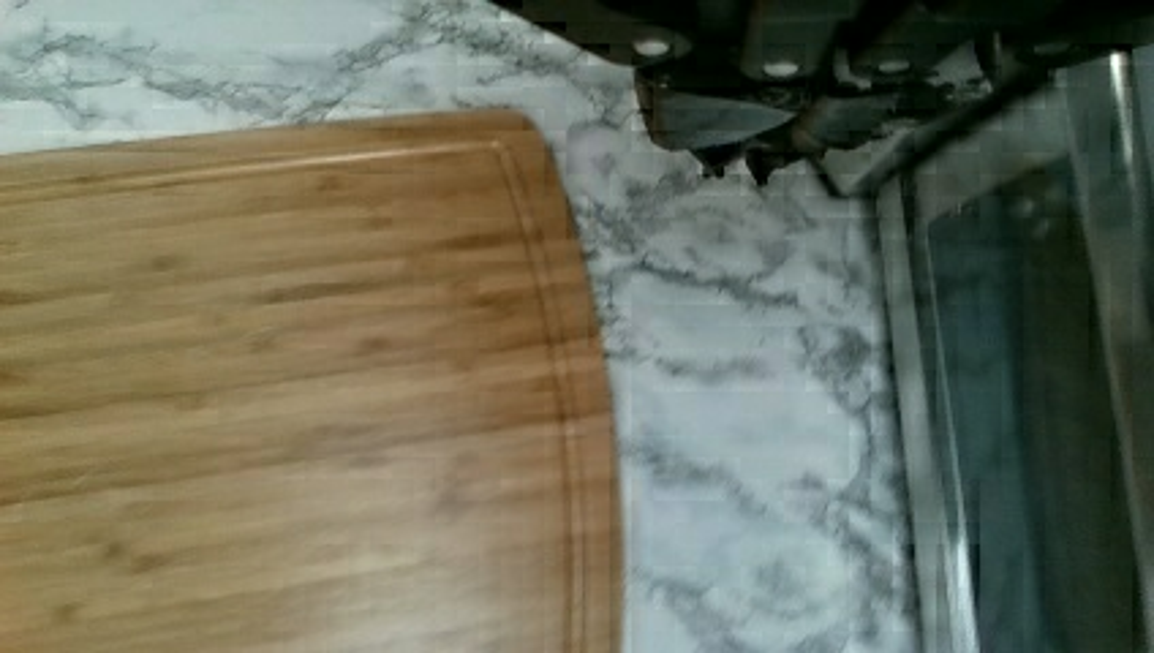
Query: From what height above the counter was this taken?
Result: 41.2 cm
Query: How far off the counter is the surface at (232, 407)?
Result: 1.8 cm
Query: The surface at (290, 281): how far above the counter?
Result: 1.8 cm
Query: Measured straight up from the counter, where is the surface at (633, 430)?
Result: 0.0 cm
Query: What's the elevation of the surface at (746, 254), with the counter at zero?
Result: 0.0 cm
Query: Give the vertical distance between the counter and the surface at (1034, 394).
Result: 6.2 cm
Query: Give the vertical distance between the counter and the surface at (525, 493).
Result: 1.7 cm
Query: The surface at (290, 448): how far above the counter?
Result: 1.8 cm
